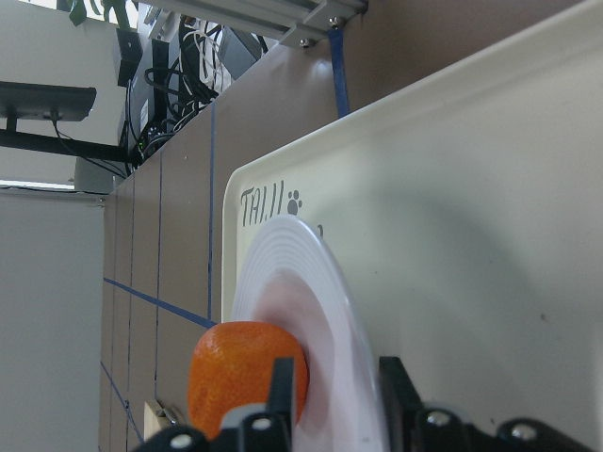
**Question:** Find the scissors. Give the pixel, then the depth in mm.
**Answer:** not in this picture

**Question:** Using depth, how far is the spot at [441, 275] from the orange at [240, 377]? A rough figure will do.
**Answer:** 104 millimeters

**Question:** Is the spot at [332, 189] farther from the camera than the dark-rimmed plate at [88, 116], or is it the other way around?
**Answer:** dark-rimmed plate not visible

